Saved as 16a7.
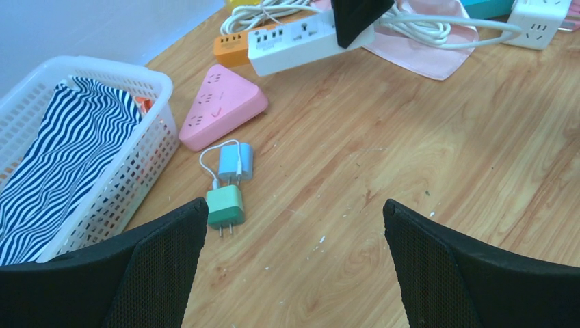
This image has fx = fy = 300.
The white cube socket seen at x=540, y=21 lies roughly forty-four centimetres from the fingertips.
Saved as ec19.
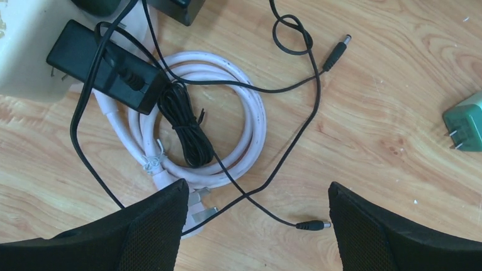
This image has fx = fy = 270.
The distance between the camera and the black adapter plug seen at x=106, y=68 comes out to thirteen centimetres.
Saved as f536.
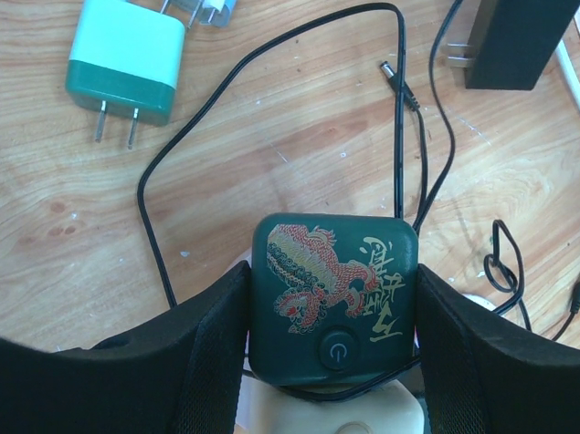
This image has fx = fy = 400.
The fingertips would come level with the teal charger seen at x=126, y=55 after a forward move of seven centimetres.
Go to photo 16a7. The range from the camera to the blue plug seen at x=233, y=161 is thirty-eight centimetres.
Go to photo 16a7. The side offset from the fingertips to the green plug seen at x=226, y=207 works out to eight centimetres left.
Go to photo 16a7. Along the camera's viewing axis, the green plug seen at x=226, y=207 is thirty-five centimetres out.
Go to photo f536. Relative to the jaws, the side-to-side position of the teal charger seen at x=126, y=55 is nine centimetres left.
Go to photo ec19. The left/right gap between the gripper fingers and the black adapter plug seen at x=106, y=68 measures eight centimetres left.
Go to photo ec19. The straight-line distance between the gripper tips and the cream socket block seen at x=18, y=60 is twelve centimetres.
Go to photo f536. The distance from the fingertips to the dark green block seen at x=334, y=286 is two centimetres.
